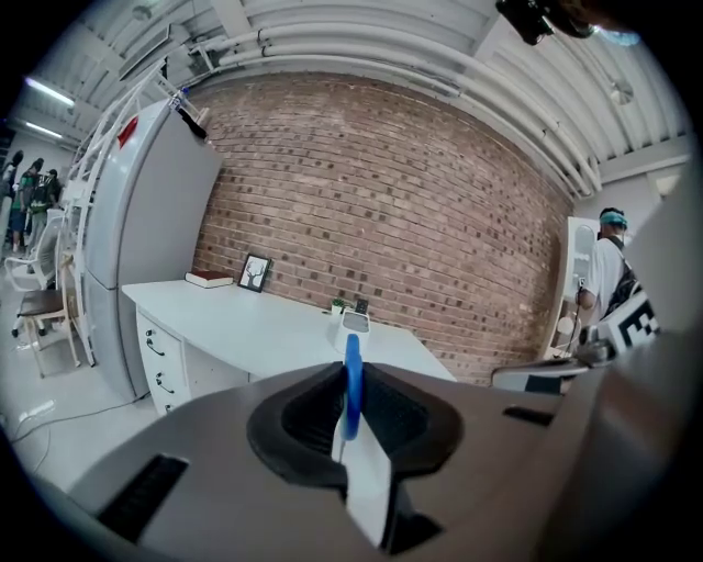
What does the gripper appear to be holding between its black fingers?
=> It appears to be holding a slim object with a blue upper part.
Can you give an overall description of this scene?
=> A gripper is in front of a white desk that stands against a brick wall, with a tall pale cabinet or refrigerator to the left. The desk holds a book, a framed picture and a few small items. People can be seen in the background on both sides, beneath a white ceiling with exposed pipes.
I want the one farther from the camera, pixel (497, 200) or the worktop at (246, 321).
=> Pixel (497, 200)
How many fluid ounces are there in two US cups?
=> There are 16 US fluid ounces in two US cups.
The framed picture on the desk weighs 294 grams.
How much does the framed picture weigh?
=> The framed picture weighs 294 grams.
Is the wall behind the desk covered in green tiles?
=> No, the wall behind the desk is brick.
